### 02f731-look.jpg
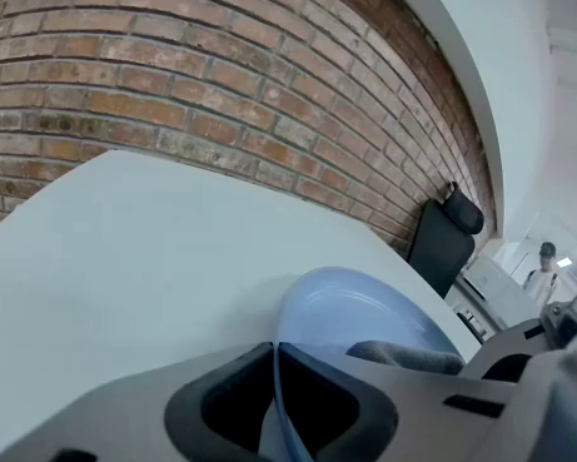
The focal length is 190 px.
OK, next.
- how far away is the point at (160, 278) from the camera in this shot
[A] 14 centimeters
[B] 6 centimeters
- [A] 14 centimeters
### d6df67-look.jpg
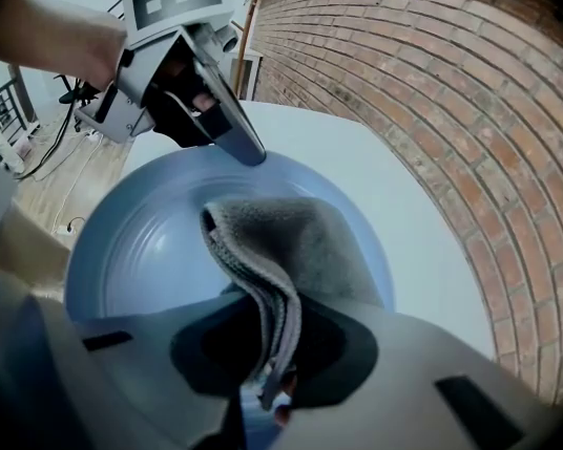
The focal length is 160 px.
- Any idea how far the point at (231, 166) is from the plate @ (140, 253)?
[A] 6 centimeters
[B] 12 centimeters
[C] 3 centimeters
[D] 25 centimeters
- [B] 12 centimeters
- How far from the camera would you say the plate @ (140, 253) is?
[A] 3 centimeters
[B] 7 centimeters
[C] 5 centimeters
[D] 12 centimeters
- [D] 12 centimeters
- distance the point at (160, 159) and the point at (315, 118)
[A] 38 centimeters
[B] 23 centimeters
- [A] 38 centimeters
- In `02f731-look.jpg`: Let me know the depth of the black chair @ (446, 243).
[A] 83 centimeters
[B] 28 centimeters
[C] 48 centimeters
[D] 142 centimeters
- [A] 83 centimeters
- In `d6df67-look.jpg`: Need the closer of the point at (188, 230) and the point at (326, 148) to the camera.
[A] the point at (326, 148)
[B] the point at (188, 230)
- [B] the point at (188, 230)
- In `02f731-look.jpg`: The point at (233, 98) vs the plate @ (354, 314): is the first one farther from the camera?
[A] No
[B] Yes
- [B] Yes
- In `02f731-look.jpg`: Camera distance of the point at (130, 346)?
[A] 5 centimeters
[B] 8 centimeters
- [B] 8 centimeters
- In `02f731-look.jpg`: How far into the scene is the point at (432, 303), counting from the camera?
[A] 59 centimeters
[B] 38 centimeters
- [B] 38 centimeters
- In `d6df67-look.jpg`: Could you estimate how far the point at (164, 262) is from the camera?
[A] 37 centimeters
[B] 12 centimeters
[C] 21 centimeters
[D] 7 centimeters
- [B] 12 centimeters
